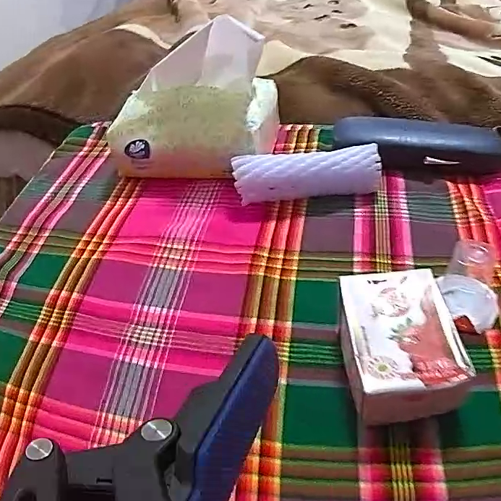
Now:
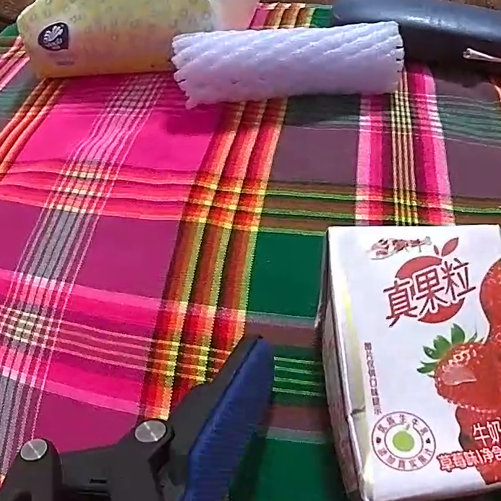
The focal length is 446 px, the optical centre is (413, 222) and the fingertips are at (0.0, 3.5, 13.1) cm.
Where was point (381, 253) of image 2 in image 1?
[366, 283]
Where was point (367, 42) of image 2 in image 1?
[357, 160]
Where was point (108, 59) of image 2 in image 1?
[178, 168]
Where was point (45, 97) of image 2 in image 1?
[129, 191]
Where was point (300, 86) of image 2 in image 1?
[315, 191]
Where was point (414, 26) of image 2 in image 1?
[389, 143]
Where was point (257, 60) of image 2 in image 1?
[287, 175]
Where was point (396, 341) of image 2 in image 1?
[377, 325]
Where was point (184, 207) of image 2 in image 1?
[249, 266]
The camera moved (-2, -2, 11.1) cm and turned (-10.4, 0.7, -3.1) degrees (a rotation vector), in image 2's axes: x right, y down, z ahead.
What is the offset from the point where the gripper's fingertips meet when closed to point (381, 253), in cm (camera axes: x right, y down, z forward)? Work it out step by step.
Same point in image 1: (366, 283)
Lens distortion: small
Corrected for the turn = (366, 283) rotated by (10.4, -0.7, 3.1) degrees = (360, 199)
Shift in y = 199 - 253 = -54 px
Pixels from centre = 199 - 222 = -23 px
Depth = (focal length × move down - pixels from centre × move ahead) / shift = (446 × (-2) - (-23) × 11.1) / (-54) = (-892 - (-255.3)) / (-54) = -636.7 / (-54) = 11.8 cm
Right of the camera = (x - centre x) × depth / focal length = (381 - 413) × 11.8 / 446 = -0.8 cm
Down from the camera = (y - centre y) × depth / focal length = (253 - 222) × 11.8 / 446 = 0.8 cm
From the fingertips = (right, down, depth) - fingertips = (-0.8, 0.8, 11.8) - (0.0, 3.5, 13.1) = (-0.8, -2.7, -1.3) cm
If I closed now, would that point be between the fingertips? no
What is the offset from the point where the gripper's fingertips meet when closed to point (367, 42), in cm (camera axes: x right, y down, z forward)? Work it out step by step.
Same point in image 1: (357, 160)
Lens distortion: too large to triangulate
Depth by eye ≈ 19.7 cm
Right of the camera ≈ -2.2 cm
Down from the camera ≈ -8.5 cm
From the fingertips = (right, down, depth) - fingertips = (-2.2, -8.5, 19.7) - (0.0, 3.5, 13.1) = (-2.2, -12.0, 6.6) cm
If I closed now, would that point be between the fingertips? no
